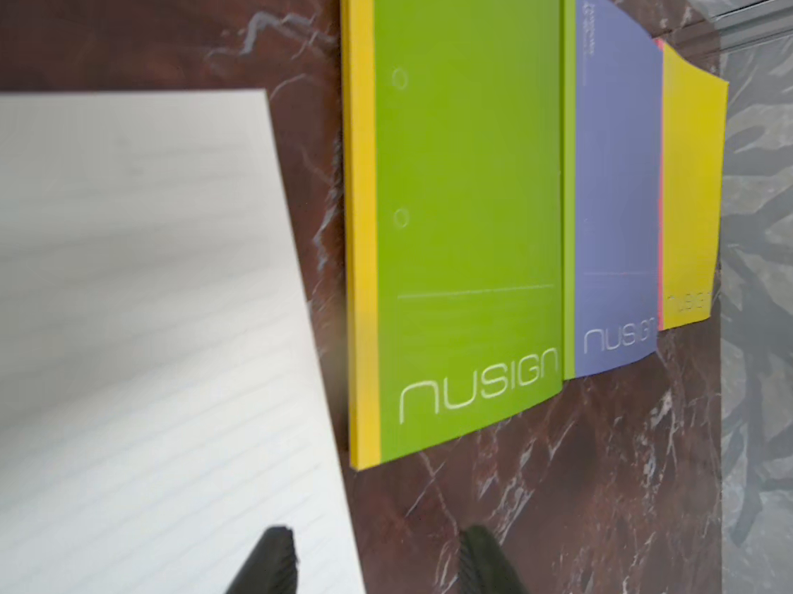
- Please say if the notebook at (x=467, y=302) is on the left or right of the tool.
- Right
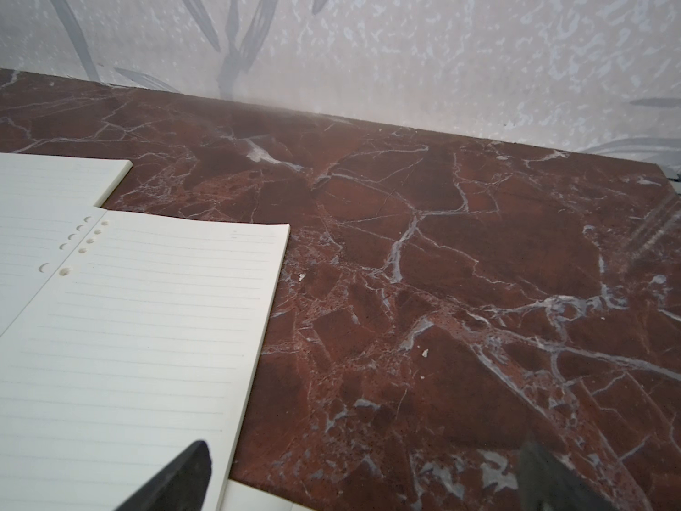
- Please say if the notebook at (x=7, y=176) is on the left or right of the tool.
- Left
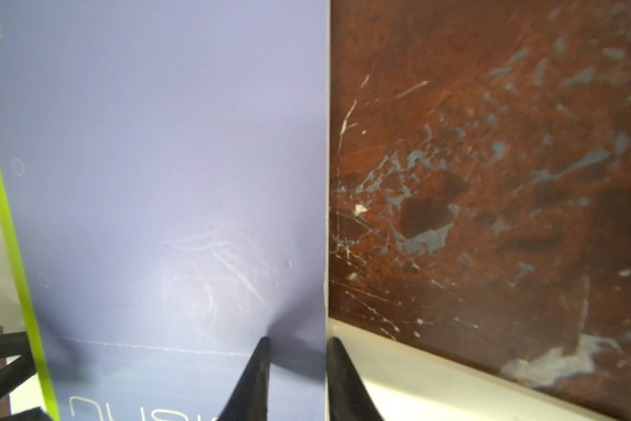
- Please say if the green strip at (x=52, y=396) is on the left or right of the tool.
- Left
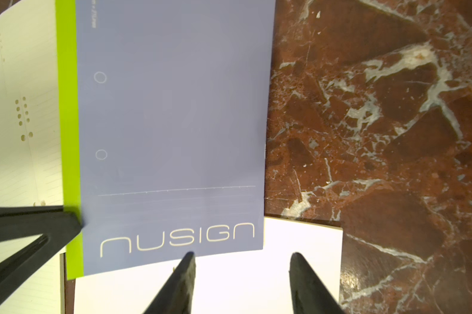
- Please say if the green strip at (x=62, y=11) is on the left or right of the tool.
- Left
